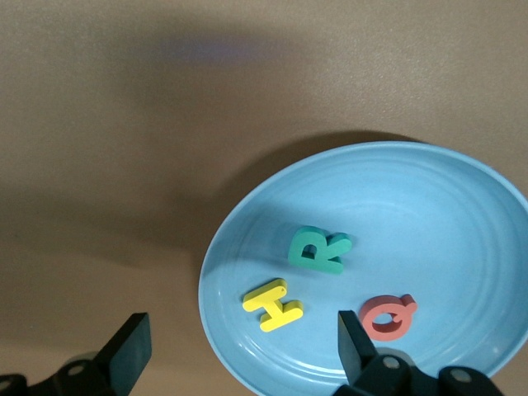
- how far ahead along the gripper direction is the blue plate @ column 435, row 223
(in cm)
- Around 2.6 cm to go.
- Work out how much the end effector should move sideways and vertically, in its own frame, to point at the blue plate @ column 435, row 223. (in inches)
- You'd move 4.3 in right and 1.7 in up.
